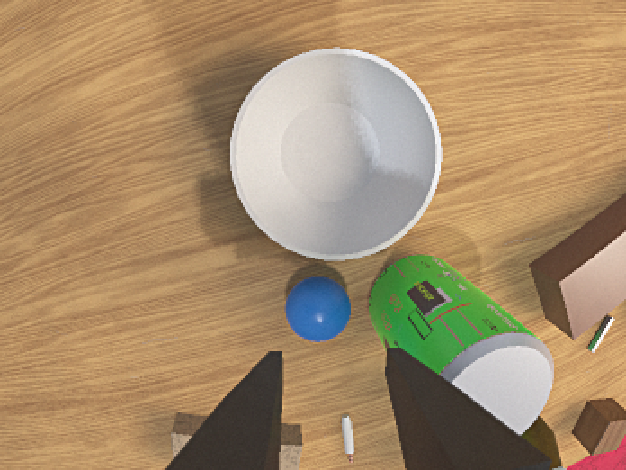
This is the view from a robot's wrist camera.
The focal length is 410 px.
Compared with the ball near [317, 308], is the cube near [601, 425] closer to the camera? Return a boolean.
false
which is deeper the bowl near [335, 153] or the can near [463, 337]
the bowl
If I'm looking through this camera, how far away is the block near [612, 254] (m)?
0.237 metres
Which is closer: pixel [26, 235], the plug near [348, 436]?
pixel [26, 235]
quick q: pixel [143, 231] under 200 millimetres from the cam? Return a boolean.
false
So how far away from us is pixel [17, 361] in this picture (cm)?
26.1 centimetres
